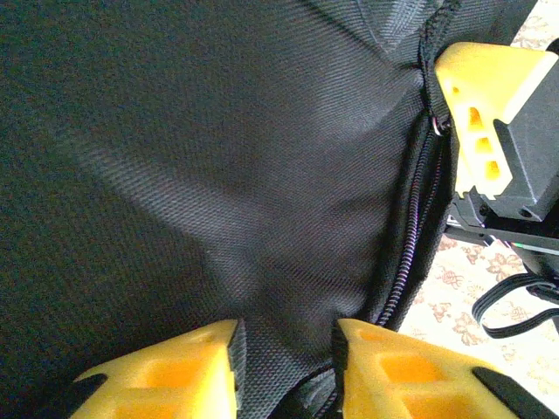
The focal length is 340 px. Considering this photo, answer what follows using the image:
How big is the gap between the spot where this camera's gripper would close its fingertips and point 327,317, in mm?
23

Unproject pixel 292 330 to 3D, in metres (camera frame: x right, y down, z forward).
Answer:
(0.003, 0.037, 0.105)

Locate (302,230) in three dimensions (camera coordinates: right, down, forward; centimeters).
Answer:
(0.7, 0.7, 11.3)

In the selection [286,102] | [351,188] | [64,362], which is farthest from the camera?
[351,188]

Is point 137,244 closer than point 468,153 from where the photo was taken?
Yes

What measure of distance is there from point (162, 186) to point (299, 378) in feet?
0.23

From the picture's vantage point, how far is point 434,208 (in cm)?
14.1

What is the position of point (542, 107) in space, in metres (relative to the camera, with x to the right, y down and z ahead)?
(0.098, -0.038, 0.127)

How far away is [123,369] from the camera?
6.6 cm

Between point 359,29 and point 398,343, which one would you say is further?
point 359,29

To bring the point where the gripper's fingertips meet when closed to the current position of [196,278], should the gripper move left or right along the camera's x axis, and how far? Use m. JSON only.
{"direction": "left", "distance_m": 0.025}

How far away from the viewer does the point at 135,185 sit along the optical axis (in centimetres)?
7.7

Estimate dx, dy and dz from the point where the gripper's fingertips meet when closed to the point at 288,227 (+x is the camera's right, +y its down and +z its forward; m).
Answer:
(0.000, -0.029, 0.017)

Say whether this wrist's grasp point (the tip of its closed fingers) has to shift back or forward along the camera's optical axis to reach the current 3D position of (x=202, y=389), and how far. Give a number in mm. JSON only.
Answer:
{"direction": "back", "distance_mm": 34}

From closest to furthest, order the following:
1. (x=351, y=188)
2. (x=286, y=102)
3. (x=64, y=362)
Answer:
(x=64, y=362), (x=286, y=102), (x=351, y=188)

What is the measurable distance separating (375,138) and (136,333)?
0.10 metres

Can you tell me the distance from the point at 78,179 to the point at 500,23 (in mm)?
179

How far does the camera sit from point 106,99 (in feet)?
0.24

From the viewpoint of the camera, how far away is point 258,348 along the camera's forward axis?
0.323 ft

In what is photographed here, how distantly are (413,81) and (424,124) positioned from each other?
1.9cm

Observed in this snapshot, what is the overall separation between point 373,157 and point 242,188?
0.06 metres

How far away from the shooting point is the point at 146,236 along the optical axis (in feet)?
0.26

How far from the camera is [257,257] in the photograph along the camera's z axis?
10.3 centimetres

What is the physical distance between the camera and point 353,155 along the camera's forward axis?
12.5 centimetres

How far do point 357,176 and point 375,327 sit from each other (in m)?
0.06

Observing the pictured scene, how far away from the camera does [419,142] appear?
0.14 m
